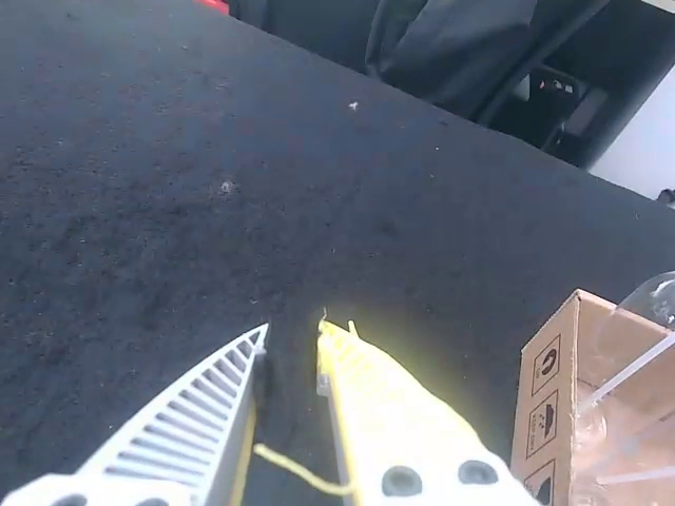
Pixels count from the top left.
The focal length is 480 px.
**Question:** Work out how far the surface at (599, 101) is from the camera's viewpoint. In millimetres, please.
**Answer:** 1176

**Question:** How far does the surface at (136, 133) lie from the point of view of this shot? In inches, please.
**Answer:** 11.4

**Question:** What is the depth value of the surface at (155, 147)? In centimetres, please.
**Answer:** 28.7

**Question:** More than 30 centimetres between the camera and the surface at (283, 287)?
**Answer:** no

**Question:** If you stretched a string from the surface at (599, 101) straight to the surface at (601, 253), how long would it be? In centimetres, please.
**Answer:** 104.4

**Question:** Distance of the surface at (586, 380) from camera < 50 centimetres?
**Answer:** yes

